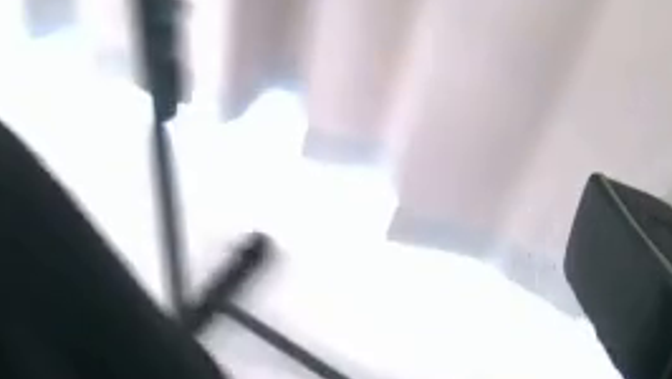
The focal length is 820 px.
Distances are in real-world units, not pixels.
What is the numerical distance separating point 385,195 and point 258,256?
208 millimetres

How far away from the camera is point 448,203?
1161 millimetres

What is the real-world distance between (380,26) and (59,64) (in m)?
0.594

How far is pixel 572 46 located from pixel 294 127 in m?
0.493

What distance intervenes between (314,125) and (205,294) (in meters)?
0.312

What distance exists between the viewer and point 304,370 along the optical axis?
1.119m

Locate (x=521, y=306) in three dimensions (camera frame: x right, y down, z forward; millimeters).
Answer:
(253, 165, 1196)

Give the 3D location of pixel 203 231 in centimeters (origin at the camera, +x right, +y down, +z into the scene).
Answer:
(-20.5, 6.3, 122.7)

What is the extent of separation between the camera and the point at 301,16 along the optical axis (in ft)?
3.915

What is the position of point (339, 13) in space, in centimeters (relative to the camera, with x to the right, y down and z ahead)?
(-0.1, -23.5, 112.1)

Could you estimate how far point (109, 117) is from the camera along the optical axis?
52.00 inches

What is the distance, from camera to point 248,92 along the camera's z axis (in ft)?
4.314

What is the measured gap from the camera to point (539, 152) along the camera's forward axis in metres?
1.032

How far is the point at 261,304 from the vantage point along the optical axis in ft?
3.834

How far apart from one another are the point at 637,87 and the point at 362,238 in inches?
18.36

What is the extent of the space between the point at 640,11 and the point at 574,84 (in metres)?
0.113

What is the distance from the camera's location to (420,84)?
1.082 metres

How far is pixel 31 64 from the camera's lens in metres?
1.368
